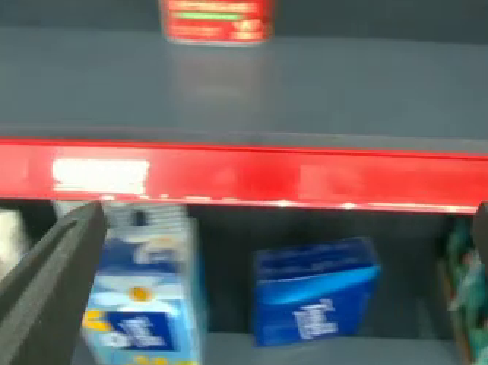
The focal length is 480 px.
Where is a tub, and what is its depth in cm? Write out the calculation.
Position in the image: (219, 6)
Edges: (159, 8), (271, 8)
Size in pixels = 271 − 159 = 112 px
Actual size ≈ 8.5 cm
Depth = focal length × actual size ÷ size in pixels = 480 × 8.5 ÷ 112 = 36.4 cm
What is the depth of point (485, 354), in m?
0.602
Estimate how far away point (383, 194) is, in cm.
31.3
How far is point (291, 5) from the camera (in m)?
0.440
